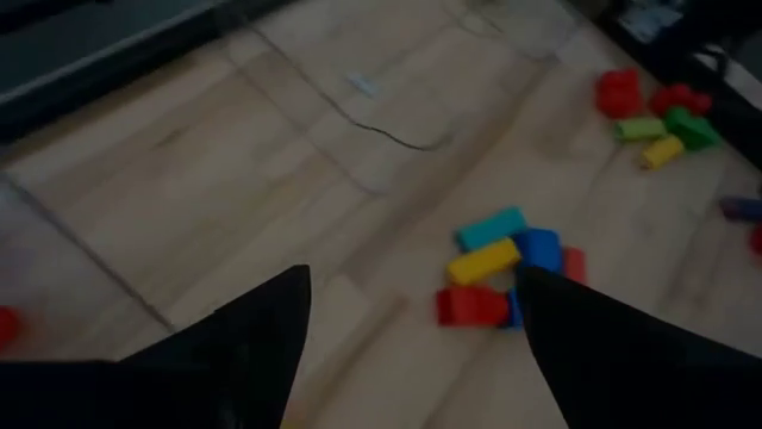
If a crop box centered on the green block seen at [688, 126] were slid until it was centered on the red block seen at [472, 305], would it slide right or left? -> left
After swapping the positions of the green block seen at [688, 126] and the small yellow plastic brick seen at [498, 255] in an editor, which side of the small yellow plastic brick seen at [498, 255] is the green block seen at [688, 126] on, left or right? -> left
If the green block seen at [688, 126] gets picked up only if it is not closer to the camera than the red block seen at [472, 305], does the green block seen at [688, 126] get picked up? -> yes
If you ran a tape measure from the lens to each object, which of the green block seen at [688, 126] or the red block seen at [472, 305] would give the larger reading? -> the green block
